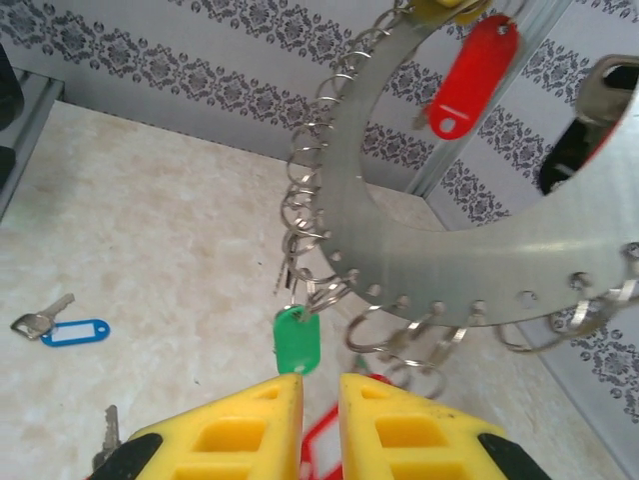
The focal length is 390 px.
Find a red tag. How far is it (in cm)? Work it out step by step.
Position in the image: (484, 59)
Edges: (453, 64), (495, 89)
Apparent size = sqrt((495 - 453)^2 + (89 - 64)^2) = 49 px
Actual size: about 2.0 cm
Distance = focal length * actual size / apparent size = 390 * 2.0 / 49 = 15.9 cm
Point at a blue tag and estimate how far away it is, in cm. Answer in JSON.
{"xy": [92, 330], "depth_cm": 32.9}
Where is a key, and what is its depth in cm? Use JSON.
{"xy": [32, 325], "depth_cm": 31.0}
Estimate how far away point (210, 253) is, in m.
0.463
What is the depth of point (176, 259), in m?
0.433
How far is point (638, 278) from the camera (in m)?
0.076
